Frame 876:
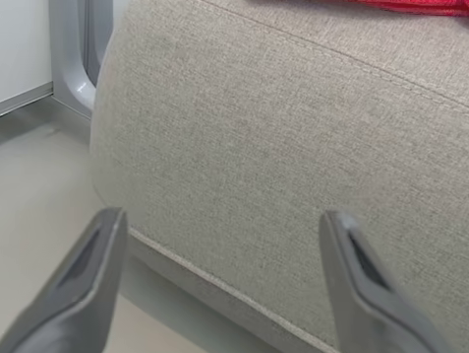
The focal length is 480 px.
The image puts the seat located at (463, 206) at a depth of 28.9 cm.
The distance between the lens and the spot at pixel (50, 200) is 59.9 cm.
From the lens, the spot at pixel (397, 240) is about 31.0 cm away.
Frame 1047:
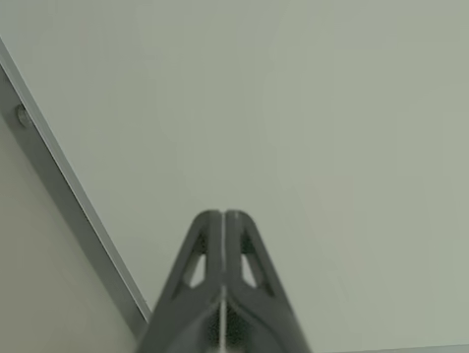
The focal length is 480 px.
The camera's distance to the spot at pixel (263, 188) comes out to 69.7 cm.
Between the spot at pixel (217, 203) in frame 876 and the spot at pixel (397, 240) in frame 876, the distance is 13.2 cm.
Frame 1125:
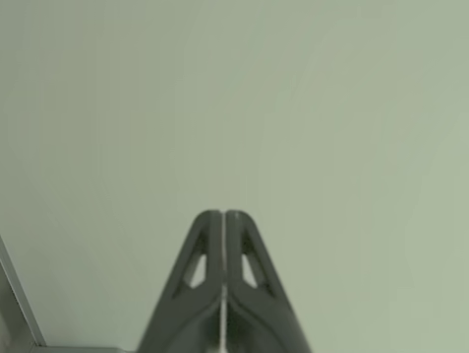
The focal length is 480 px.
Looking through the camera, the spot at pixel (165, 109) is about 62.1 cm away.
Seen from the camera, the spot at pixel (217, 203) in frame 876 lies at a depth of 36.8 cm.
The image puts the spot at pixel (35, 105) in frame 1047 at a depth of 67.4 cm.
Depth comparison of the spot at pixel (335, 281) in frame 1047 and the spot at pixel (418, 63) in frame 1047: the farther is the spot at pixel (335, 281) in frame 1047.
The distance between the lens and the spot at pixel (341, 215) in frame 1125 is 69.2 cm.
